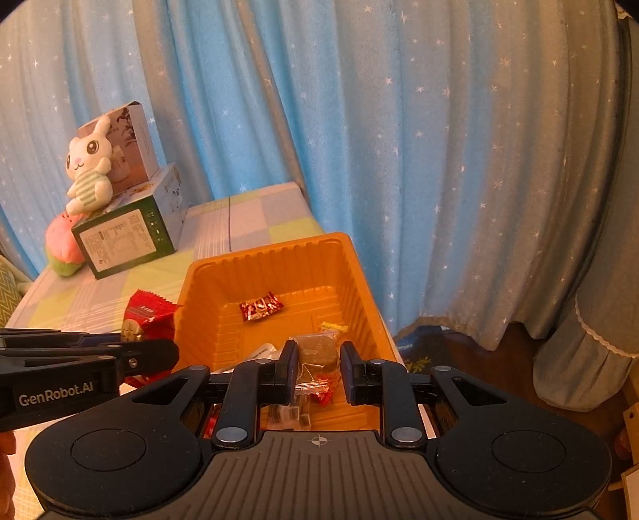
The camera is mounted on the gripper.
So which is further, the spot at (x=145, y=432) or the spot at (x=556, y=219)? spot at (x=556, y=219)
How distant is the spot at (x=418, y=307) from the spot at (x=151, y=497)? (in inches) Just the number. 46.7
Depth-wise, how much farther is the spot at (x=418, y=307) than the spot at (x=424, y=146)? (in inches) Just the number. 16.5
